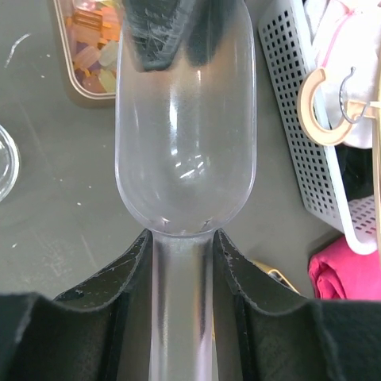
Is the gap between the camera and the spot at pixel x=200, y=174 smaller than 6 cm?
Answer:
no
